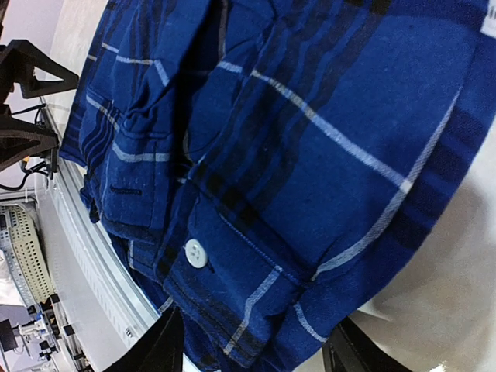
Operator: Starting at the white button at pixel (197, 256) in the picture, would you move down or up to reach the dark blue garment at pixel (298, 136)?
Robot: Up.
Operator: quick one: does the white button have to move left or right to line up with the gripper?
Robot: Right.
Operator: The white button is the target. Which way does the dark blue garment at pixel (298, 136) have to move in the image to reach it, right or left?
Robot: Left.
